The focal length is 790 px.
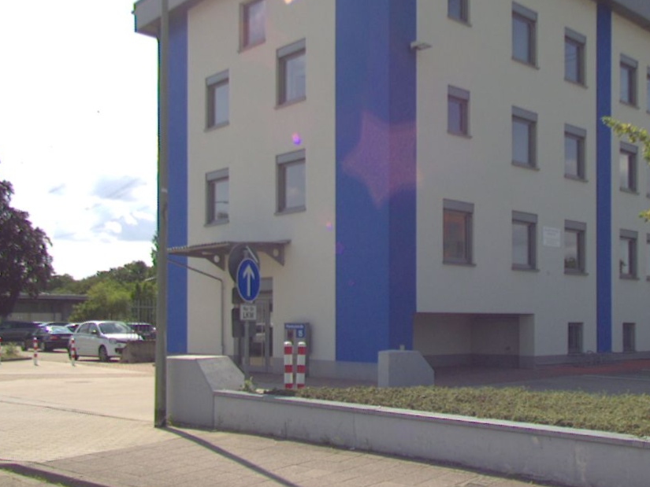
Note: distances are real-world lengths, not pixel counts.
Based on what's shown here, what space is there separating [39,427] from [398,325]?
33.8ft

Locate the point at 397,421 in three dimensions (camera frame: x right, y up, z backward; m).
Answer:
(0.76, -1.79, -7.97)

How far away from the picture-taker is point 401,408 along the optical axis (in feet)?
26.2

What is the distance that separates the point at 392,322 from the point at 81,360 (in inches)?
564

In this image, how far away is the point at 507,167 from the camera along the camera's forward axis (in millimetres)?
22855

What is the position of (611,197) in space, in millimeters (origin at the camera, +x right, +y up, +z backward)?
(9855, 1510, -26774)

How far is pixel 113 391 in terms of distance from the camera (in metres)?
16.5

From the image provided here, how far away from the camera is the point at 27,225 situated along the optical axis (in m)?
61.6

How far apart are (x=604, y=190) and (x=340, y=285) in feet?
36.6

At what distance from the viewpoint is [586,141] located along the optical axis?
25929 millimetres

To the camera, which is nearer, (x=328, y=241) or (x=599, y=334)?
(x=328, y=241)

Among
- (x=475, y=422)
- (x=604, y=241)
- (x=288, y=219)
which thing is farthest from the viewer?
(x=604, y=241)

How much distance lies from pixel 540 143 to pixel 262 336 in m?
11.1

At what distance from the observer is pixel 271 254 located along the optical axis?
23.0m

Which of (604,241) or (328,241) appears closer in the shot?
(328,241)

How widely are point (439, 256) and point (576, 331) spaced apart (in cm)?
743

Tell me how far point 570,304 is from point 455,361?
13.3 ft

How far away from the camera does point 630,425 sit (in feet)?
21.2

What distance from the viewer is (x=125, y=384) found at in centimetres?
1844

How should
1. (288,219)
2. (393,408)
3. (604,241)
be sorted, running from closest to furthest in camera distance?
(393,408)
(288,219)
(604,241)

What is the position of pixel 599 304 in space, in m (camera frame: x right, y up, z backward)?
(9.21, -1.98, -25.87)

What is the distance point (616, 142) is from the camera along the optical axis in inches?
1071

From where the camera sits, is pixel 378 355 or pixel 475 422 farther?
pixel 378 355
